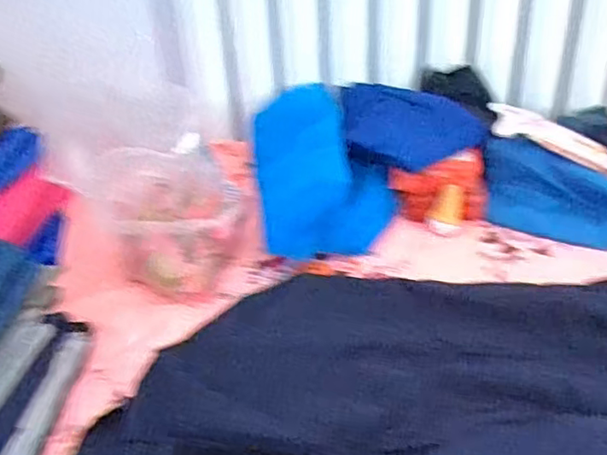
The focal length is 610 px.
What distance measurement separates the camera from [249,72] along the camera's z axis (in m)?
1.085

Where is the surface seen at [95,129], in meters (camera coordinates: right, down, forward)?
(-0.364, -0.172, 1.101)

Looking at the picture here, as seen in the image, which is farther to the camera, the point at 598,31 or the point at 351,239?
the point at 598,31

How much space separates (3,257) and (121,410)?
0.639 ft

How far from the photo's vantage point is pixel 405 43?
1.037 meters

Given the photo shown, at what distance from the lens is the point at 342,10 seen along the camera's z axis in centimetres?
102.5

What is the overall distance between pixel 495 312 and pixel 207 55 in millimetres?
677

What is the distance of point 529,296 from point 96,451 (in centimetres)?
49.3

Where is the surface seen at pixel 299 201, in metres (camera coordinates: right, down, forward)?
(-0.005, -0.037, 0.862)

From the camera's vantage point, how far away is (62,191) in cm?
95.3

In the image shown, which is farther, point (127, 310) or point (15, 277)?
point (127, 310)

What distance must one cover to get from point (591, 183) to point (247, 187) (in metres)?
0.527

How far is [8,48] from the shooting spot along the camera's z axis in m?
1.316

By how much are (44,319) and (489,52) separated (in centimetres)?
79.1

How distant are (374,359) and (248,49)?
645 millimetres

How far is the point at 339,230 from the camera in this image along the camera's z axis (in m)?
0.837

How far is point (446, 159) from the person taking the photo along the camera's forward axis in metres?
0.890

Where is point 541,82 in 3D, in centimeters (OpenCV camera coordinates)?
(41.1, -25.0, 104.0)

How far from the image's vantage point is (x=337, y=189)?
0.859m

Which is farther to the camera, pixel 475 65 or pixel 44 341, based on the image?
pixel 475 65

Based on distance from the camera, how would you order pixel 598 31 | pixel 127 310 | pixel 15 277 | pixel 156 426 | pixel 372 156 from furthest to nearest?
1. pixel 598 31
2. pixel 372 156
3. pixel 127 310
4. pixel 15 277
5. pixel 156 426

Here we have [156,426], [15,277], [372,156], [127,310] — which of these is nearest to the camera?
[156,426]

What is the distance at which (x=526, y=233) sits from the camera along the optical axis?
2.852 feet
